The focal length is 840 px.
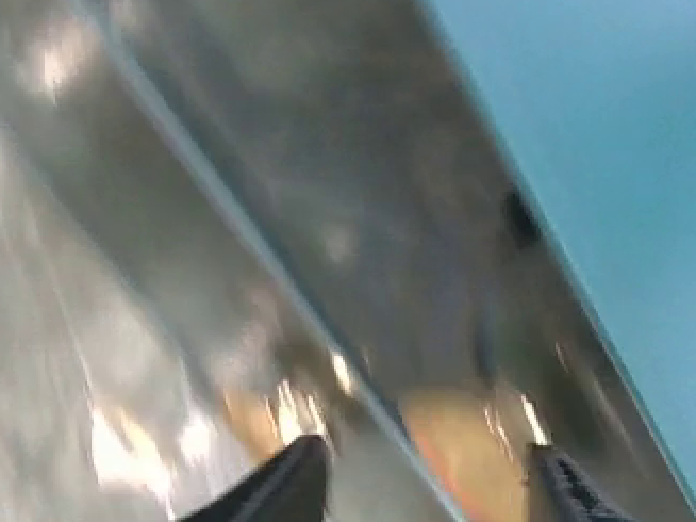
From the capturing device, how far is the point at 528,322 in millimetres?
147

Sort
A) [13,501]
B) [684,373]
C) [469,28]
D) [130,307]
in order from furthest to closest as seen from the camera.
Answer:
[130,307], [13,501], [684,373], [469,28]

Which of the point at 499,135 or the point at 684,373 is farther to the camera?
the point at 684,373

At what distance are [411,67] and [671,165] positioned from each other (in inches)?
2.17

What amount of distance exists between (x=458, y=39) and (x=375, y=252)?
0.184 feet

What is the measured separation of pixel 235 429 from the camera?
10.56 inches

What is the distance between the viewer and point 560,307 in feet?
0.46

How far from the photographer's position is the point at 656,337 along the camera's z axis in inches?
5.59

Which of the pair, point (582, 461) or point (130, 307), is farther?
point (130, 307)

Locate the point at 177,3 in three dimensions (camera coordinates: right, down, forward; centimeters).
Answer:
(-2.9, -4.5, 15.9)

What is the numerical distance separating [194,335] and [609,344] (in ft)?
0.49

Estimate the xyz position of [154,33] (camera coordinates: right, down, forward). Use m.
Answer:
(-0.036, -0.042, 0.169)

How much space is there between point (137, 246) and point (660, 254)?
0.15m

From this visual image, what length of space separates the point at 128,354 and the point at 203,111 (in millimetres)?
103

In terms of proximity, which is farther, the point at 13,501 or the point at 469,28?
the point at 13,501

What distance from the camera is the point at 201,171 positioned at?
0.19 m

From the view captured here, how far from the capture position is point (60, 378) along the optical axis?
0.790ft

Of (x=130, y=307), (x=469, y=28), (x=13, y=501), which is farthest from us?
(x=130, y=307)

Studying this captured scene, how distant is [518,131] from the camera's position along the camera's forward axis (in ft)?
0.41

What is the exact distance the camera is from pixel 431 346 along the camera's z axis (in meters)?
0.17

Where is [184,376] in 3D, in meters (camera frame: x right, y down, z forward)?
(-0.050, 0.036, 0.262)

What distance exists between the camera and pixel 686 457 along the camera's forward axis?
0.14 meters

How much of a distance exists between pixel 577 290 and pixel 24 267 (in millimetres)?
164
